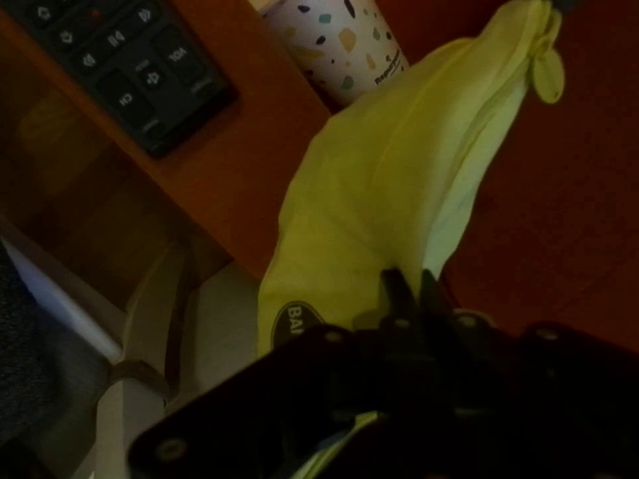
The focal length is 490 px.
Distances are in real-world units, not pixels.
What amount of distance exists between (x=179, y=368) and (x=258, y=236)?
0.551 m

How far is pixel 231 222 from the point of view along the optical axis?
0.768ft

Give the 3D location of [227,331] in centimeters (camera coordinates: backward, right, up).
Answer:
(-74.0, -13.9, -14.0)

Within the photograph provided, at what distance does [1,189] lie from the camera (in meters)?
0.829

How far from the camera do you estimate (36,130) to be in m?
0.810

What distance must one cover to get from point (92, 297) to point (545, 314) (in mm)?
443

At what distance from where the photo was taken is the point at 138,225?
0.899 m

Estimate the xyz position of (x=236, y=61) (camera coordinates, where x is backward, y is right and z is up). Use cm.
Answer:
(-20.2, -3.4, 7.3)

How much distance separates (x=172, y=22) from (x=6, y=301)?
29.8 centimetres

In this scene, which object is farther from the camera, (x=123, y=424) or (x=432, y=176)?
(x=123, y=424)

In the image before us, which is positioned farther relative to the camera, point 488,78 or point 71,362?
point 71,362

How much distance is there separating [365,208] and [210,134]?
8.3cm

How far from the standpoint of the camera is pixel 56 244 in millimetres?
880

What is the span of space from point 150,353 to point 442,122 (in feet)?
1.500

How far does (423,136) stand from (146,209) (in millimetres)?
821

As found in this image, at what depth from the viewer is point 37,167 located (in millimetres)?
830

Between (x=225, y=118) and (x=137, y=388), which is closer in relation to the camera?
(x=225, y=118)

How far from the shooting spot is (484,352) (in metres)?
0.107

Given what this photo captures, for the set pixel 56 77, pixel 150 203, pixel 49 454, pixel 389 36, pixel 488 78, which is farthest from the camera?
pixel 150 203

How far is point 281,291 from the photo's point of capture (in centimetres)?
18.7

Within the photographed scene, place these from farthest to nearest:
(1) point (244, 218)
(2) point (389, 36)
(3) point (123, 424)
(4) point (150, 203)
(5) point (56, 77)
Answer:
1. (4) point (150, 203)
2. (3) point (123, 424)
3. (2) point (389, 36)
4. (1) point (244, 218)
5. (5) point (56, 77)

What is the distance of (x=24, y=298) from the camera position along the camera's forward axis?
1.258 feet

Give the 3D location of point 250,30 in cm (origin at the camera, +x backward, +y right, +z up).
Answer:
(-20.1, -2.8, 8.5)
